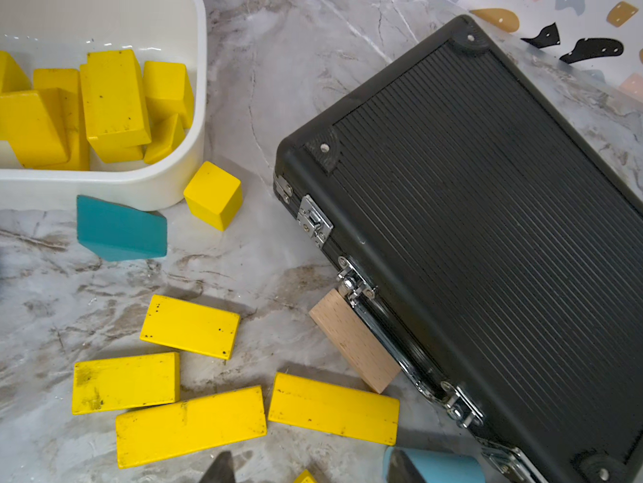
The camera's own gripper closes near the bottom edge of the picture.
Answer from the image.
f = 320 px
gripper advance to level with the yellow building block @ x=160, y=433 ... 8 centimetres
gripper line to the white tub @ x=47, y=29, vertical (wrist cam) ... 14 centimetres up
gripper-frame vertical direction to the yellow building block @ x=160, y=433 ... down
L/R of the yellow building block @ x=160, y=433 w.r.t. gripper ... left
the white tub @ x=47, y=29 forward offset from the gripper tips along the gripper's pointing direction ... 24 centimetres
